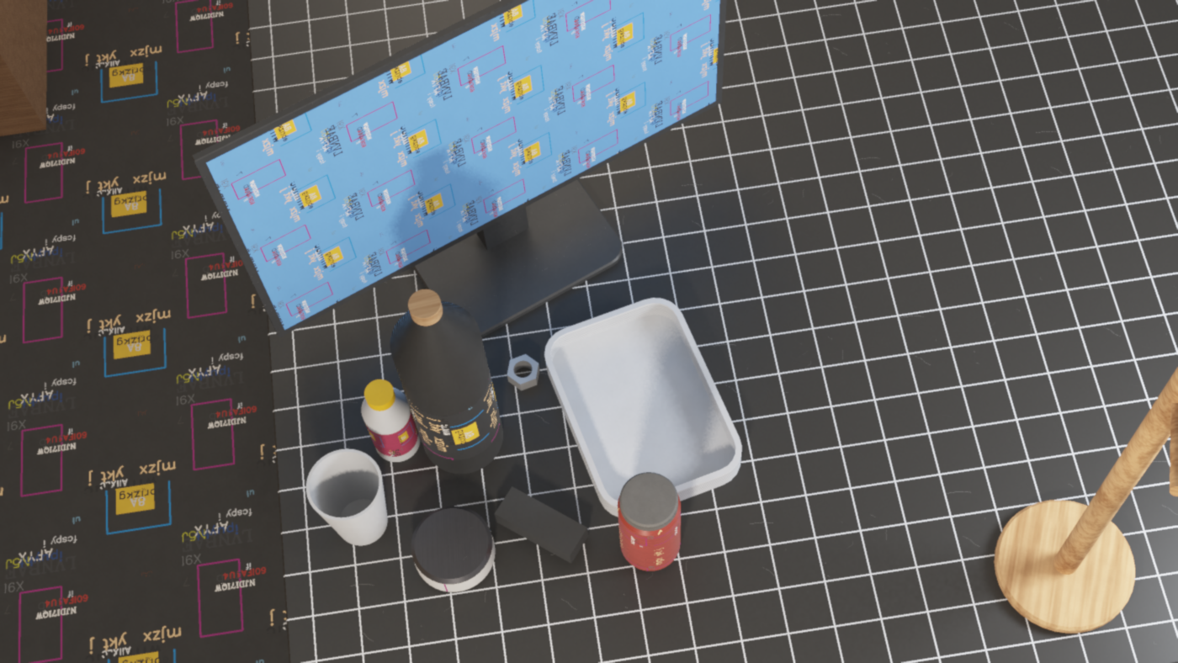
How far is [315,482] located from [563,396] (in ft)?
0.927

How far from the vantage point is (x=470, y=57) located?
1.536 m

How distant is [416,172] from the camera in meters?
1.639

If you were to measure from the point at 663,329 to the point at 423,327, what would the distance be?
15.38 inches

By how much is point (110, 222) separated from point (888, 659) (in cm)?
180.5

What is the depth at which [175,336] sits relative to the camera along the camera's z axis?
9.215ft

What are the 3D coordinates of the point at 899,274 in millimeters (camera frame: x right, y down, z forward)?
(350, -64, 1836)

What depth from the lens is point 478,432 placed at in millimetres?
1673

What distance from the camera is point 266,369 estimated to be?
2772mm

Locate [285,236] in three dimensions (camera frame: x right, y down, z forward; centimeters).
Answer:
(-29.9, -9.4, 160.5)

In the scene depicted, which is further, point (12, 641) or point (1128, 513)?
point (12, 641)

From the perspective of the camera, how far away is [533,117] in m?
1.676

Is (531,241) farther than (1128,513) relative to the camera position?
Yes

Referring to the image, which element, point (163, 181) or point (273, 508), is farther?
point (163, 181)

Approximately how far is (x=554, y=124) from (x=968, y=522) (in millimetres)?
601

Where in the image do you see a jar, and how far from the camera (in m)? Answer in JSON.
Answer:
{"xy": [650, 521], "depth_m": 1.576}

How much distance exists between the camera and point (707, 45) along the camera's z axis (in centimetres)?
174.5

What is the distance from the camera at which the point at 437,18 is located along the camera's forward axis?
2027 millimetres
